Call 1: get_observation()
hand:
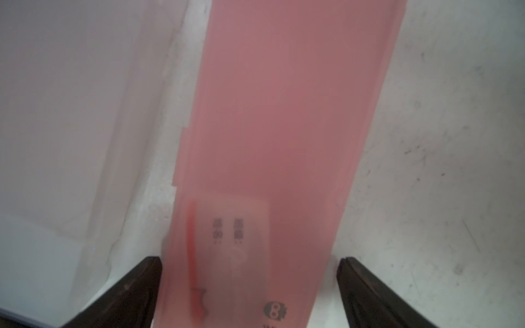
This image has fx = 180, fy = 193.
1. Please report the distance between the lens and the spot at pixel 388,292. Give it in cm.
6.9 cm from the camera.
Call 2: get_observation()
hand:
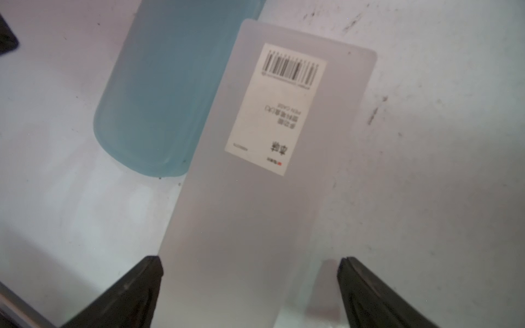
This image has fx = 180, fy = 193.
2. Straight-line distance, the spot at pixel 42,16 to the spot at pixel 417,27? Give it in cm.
Around 29.2 cm, point to point.
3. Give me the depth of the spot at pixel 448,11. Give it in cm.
The spot at pixel 448,11 sits about 10.3 cm away.
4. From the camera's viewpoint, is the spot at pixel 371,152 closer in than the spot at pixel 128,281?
no
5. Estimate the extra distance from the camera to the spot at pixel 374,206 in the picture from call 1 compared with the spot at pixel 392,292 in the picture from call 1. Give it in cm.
Depth difference is 3.1 cm.
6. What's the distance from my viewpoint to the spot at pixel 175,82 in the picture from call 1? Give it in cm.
9.3 cm or so.
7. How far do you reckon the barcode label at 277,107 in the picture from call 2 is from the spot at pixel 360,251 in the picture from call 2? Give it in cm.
They're about 8.7 cm apart.
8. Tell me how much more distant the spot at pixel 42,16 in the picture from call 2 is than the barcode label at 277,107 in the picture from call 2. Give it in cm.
7.0 cm behind.
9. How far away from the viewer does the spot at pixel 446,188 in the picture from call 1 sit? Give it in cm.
About 9.8 cm from the camera.
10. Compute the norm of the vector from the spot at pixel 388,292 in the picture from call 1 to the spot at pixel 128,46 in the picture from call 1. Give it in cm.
Approximately 15.0 cm.
